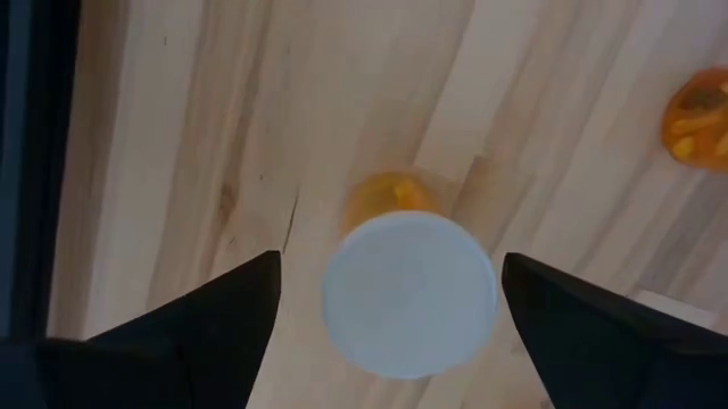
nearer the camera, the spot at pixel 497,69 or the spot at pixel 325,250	The spot at pixel 497,69
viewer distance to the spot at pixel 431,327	91 millimeters
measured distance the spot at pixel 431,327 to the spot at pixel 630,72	124 millimeters
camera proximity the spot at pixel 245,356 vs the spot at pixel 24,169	The spot at pixel 245,356
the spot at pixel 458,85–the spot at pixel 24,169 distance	165 millimeters
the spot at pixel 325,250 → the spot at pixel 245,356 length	79 millimeters
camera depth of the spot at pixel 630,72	136 millimeters
